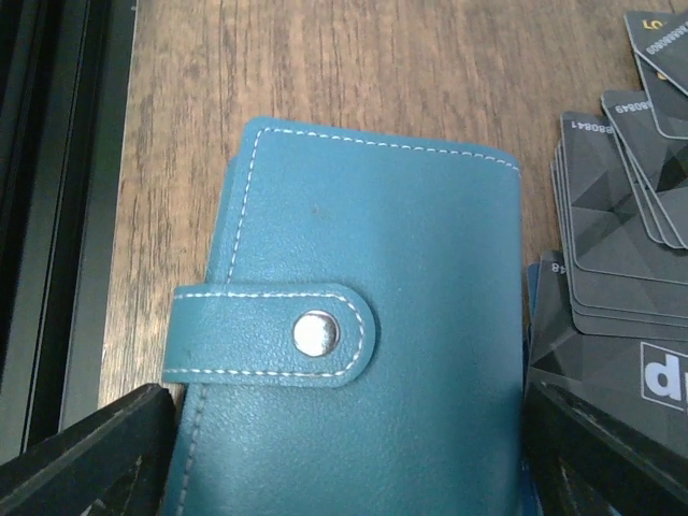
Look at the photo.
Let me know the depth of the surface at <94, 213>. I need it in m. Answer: Seen from the camera, the surface at <94, 213> lies at a depth of 0.114 metres.
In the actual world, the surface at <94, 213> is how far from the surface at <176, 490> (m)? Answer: In the real scene, the surface at <94, 213> and the surface at <176, 490> are separated by 0.077 metres, point to point.
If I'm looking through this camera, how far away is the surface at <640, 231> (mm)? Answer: The depth of the surface at <640, 231> is 116 millimetres.
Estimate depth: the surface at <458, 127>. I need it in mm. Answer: Along the camera's viewing axis, the surface at <458, 127> is 128 millimetres out.
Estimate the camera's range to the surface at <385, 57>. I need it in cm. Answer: In this image, the depth of the surface at <385, 57> is roughly 13.4 centimetres.
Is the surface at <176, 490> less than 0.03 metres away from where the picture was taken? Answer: No
